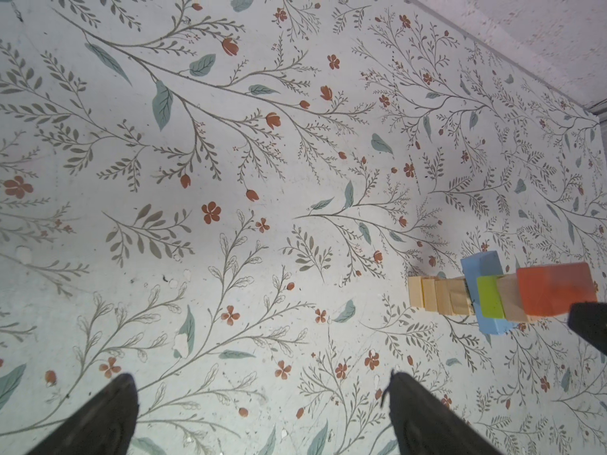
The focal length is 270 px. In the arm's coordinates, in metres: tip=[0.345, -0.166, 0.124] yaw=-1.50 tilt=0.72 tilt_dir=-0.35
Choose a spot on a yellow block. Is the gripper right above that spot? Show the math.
Yellow block: pixel (414, 280)
Going straight down, the gripper lands at: (210, 335)
Offset right in the image: about 0.208 m
Offset up in the image: about 0.038 m
Image right, in the arm's axes = (cos(yaw), sin(yaw)) = (cos(-1.50), sin(-1.50)) = (0.071, -0.997)
Image up, in the arm's axes = (-sin(yaw), cos(yaw)) = (0.997, 0.071)
Move = offset right * image right + offset up * image up = 0.208 * (0.071, -0.997) + 0.038 * (0.997, 0.071) = (0.053, -0.205) m
Target = tip + move = (0.345, -0.166) + (0.053, -0.205) = (0.398, -0.371) m
Distance to move = sqrt(0.053^2 + (-0.205)^2) = 0.212 m
Lined up (within 0.02 m)? 0.212 >= 0.02, so no
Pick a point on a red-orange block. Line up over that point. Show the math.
Red-orange block: pixel (557, 285)
Going straight down, the gripper lands at: (210, 335)
Offset right in the image: about 0.203 m
Offset up in the image: about 0.033 m
Image right, in the arm's axes = (cos(yaw), sin(yaw)) = (cos(-1.50), sin(-1.50)) = (0.071, -0.997)
Image up, in the arm's axes = (-sin(yaw), cos(yaw)) = (0.997, 0.071)
Move = offset right * image right + offset up * image up = 0.203 * (0.071, -0.997) + 0.033 * (0.997, 0.071) = (0.047, -0.200) m
Target = tip + move = (0.345, -0.166) + (0.047, -0.200) = (0.392, -0.366) m
Distance to move = sqrt(0.047^2 + (-0.200)^2) = 0.205 m
Lined up before moving (within 0.02 m)? 0.205 >= 0.02, so no
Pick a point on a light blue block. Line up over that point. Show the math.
Light blue block: pixel (483, 264)
Going straight down, the gripper lands at: (210, 335)
Offset right in the image: about 0.212 m
Offset up in the image: about 0.050 m
Image right, in the arm's axes = (cos(yaw), sin(yaw)) = (cos(-1.50), sin(-1.50)) = (0.071, -0.997)
Image up, in the arm's axes = (-sin(yaw), cos(yaw)) = (0.997, 0.071)
Move = offset right * image right + offset up * image up = 0.212 * (0.071, -0.997) + 0.050 * (0.997, 0.071) = (0.065, -0.208) m
Target = tip + move = (0.345, -0.166) + (0.065, -0.208) = (0.410, -0.374) m
Distance to move = sqrt(0.065^2 + (-0.208)^2) = 0.218 m
Lined up before moving (within 0.02 m)? 0.218 >= 0.02, so no
